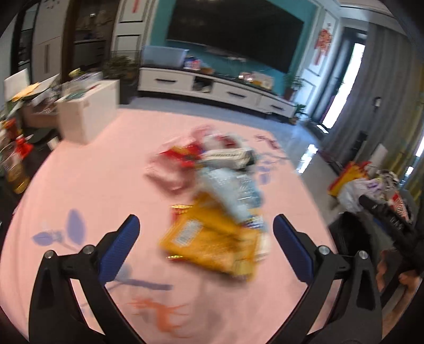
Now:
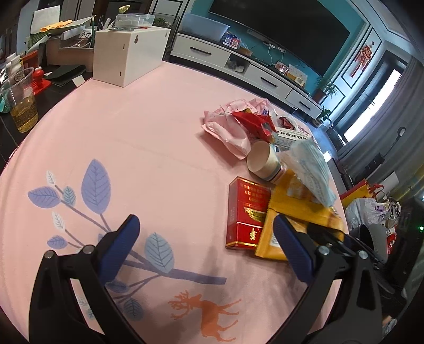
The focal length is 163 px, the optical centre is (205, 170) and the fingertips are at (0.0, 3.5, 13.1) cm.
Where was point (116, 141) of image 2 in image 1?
[85, 193]
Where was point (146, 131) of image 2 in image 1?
[106, 180]
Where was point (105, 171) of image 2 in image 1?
[80, 215]
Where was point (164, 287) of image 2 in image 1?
[125, 292]
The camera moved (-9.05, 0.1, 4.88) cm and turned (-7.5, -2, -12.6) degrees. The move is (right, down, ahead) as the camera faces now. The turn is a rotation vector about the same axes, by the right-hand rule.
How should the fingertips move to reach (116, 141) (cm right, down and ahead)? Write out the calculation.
In image 1: (85, 193)
Lens distortion: too large to triangulate
Estimated depth: about 19.5 cm
Right of the camera: about -12.1 cm
Down from the camera: about -3.9 cm
Offset = (right, down, depth) - fingertips = (-12.1, -3.9, 19.5) - (0.0, 3.5, 13.1) = (-12.1, -7.4, 6.4) cm
Would closing now pinch that exact spot? no
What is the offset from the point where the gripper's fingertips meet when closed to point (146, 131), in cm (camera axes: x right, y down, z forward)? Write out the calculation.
In image 1: (106, 180)
Lens distortion: too large to triangulate
Estimated depth: about 22.6 cm
Right of the camera: about -8.7 cm
Down from the camera: about -5.8 cm
Offset = (right, down, depth) - fingertips = (-8.7, -5.8, 22.6) - (0.0, 3.5, 13.1) = (-8.7, -9.3, 9.5) cm
Would closing now pinch that exact spot? no
